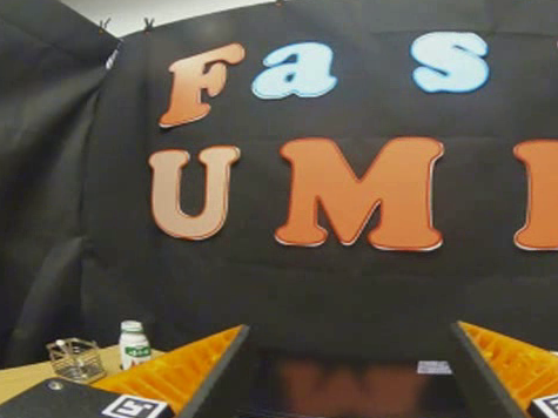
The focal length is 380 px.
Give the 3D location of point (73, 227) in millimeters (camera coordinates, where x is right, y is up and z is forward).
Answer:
(-663, -70, 1106)

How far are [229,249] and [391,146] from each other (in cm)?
45.4

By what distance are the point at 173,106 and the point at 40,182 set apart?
501mm

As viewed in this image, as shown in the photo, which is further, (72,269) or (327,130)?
(72,269)

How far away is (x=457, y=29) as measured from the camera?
0.71 m

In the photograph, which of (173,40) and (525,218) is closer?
(525,218)

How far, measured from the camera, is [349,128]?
0.79 m

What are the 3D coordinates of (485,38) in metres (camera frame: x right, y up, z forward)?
(0.441, 0.441, 0.683)

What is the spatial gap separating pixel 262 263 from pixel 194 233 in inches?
8.03

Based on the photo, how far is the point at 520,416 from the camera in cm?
6.9

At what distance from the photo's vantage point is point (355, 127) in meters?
0.79

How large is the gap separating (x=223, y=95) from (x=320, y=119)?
0.28 m

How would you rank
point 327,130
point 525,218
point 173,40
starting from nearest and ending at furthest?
point 525,218 → point 327,130 → point 173,40

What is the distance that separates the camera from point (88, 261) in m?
1.11

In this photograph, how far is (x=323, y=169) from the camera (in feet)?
2.64

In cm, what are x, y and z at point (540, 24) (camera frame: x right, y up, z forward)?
(58.0, 49.7, 63.5)

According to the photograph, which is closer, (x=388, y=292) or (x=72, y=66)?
(x=388, y=292)

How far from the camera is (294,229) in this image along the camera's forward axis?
0.83m

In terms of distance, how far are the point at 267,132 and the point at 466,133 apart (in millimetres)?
442

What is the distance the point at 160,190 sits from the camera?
3.259ft

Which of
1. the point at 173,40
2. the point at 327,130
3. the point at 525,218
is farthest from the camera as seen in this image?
the point at 173,40

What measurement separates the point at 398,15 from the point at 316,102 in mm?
320

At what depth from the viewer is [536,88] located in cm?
63.8
